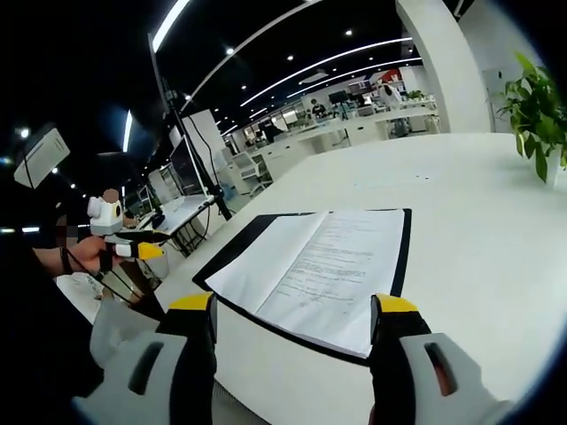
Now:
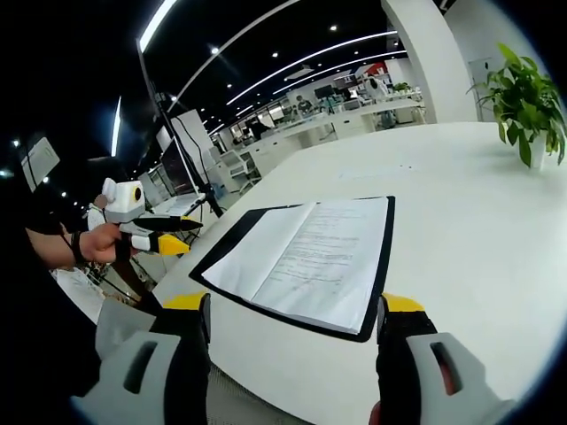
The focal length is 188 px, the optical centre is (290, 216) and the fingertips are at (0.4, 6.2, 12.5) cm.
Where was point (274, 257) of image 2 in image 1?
[282, 267]
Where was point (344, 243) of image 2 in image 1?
[357, 257]
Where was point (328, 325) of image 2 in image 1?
[336, 347]
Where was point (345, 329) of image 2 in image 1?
[354, 353]
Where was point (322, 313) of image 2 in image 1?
[331, 335]
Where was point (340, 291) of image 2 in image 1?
[352, 311]
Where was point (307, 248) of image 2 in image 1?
[318, 261]
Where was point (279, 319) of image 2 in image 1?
[284, 336]
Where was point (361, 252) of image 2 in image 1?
[374, 269]
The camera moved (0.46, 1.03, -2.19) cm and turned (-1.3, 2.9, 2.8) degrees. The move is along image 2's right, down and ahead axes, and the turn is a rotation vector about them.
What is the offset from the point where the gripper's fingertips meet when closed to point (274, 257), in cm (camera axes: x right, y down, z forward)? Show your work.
In image 1: (282, 267)
Lens distortion: small
Without the rotation = (282, 267) rotated by (1.3, -2.9, -2.8) degrees = (275, 263)
Parallax in y = 263 - 257 = 6 px, too small to triangulate
Depth ≈ 37.5 cm
Right of the camera ≈ -3.3 cm
Down from the camera ≈ 8.3 cm
From the fingertips = (right, down, depth) - fingertips = (-3.3, 8.3, 37.5) - (0.4, 6.2, 12.5) = (-3.7, 2.1, 25.0) cm
Between the fingers? no
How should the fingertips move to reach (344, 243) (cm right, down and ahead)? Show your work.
In image 1: (357, 257)
Lens distortion: small
Without the rotation = (357, 257) rotated by (1.3, -2.9, -2.8) degrees = (348, 249)
Parallax in y = 249 - 243 = 6 px, too small to triangulate
Depth ≈ 32.4 cm
Right of the camera ≈ 9.6 cm
Down from the camera ≈ 4.8 cm
From the fingertips = (right, down, depth) - fingertips = (9.6, 4.8, 32.4) - (0.4, 6.2, 12.5) = (9.2, -1.4, 19.9) cm
Between the fingers? no
